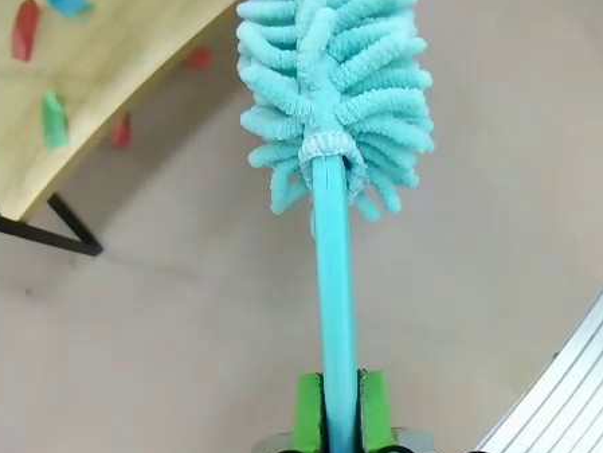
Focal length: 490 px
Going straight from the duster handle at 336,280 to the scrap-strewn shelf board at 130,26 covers 26.5 cm.
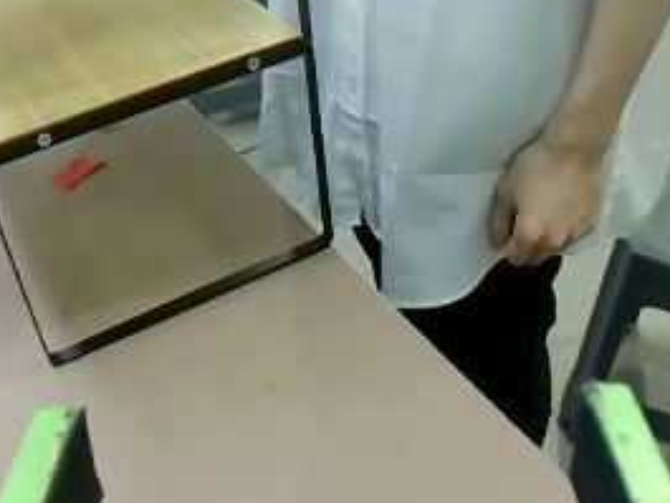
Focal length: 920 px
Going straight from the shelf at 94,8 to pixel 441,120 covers 27.7 cm.
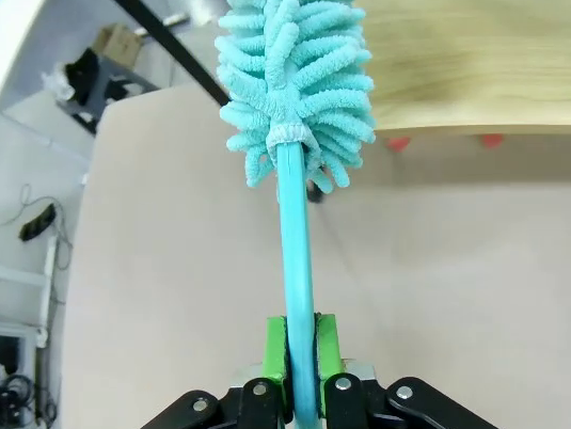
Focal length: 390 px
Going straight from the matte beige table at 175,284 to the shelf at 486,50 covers 43.2 cm.
